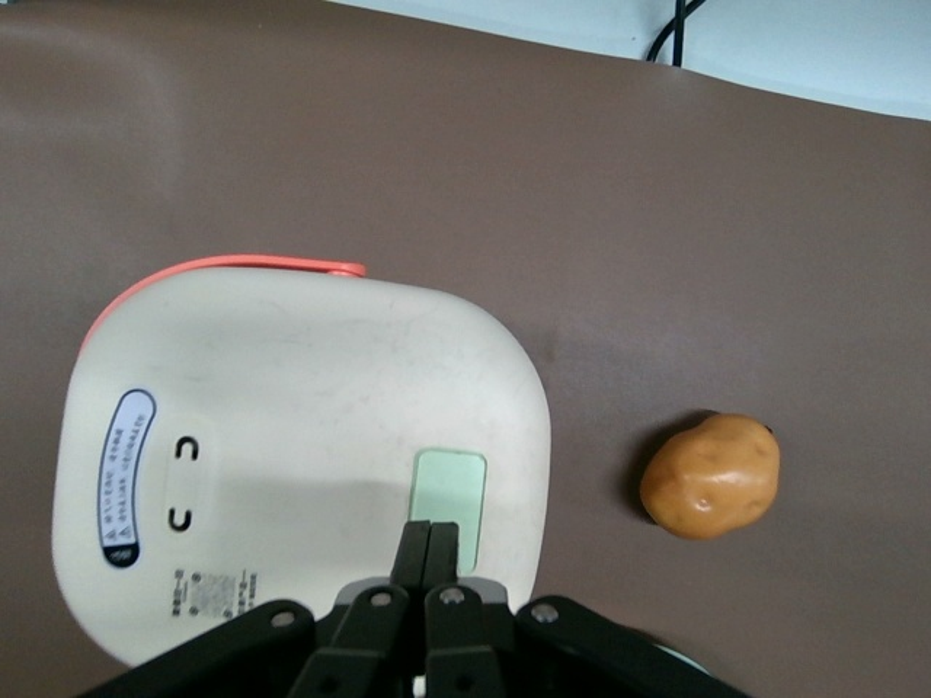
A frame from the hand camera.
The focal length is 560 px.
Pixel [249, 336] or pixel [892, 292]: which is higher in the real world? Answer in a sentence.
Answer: Of pixel [249, 336] and pixel [892, 292], pixel [249, 336] is higher.
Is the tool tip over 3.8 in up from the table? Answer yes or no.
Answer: yes
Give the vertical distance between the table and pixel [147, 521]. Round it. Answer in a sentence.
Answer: Relative to the table, the height of pixel [147, 521] is 7 in.
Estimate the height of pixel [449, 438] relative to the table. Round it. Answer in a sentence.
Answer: Measured up from the table, pixel [449, 438] is at 7 in.
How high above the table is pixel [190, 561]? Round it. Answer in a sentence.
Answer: Relative to the table, the height of pixel [190, 561] is 7 in.
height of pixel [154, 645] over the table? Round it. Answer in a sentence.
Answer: Measured up from the table, pixel [154, 645] is at 7 in.
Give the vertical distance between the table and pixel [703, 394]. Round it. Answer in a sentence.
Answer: Measured up from the table, pixel [703, 394] is at 0 in.
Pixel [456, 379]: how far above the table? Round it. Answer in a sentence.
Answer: Measured up from the table, pixel [456, 379] is at 7 in.
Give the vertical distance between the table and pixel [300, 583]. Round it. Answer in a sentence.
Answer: Measured up from the table, pixel [300, 583] is at 7 in.
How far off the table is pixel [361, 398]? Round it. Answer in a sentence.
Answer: Relative to the table, the height of pixel [361, 398] is 7 in.
